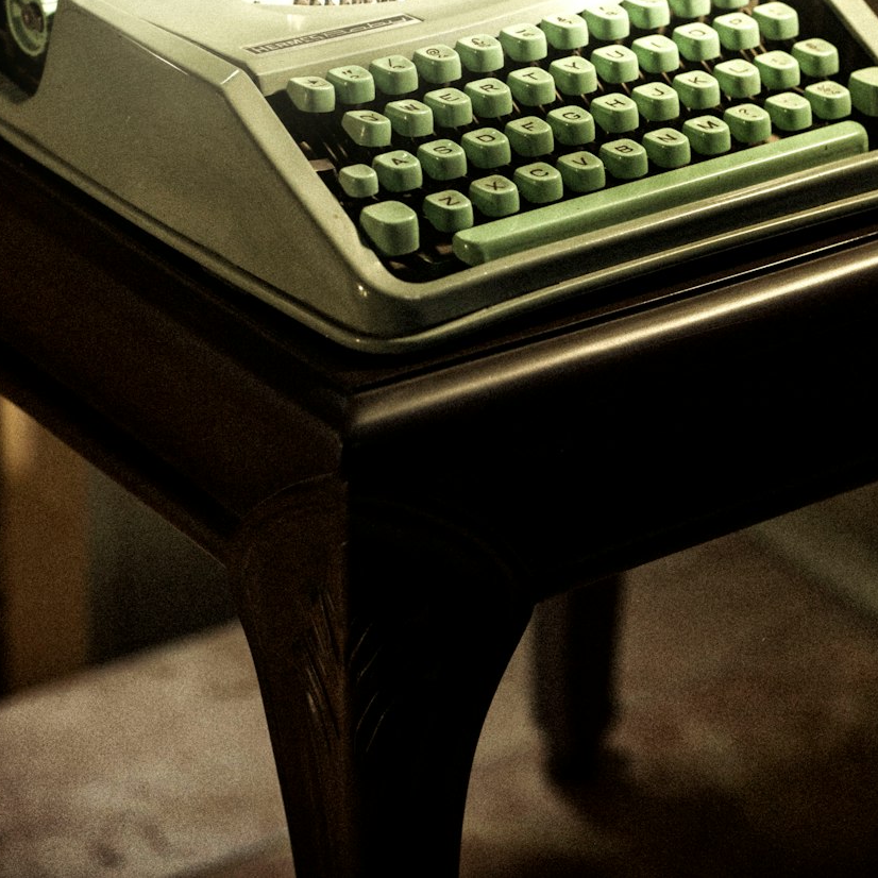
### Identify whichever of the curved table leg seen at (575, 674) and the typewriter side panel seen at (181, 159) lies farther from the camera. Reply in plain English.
Between the curved table leg seen at (575, 674) and the typewriter side panel seen at (181, 159), the object deeper in the scene is the curved table leg.

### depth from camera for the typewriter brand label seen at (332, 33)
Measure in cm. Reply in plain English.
From where the picture was taken, the typewriter brand label seen at (332, 33) is about 115.3cm away.

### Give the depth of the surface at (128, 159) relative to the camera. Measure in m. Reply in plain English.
Along the camera's viewing axis, the surface at (128, 159) is 1.156m out.

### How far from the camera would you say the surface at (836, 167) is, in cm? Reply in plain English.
The surface at (836, 167) lies at roughly 114.7cm from the camera.

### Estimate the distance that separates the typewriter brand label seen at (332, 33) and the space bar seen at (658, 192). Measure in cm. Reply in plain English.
The segment joining the typewriter brand label seen at (332, 33) and the space bar seen at (658, 192) has a length of 13.8cm.

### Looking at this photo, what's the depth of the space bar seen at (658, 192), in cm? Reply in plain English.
The camera sees the space bar seen at (658, 192) at a depth of 111.2cm.

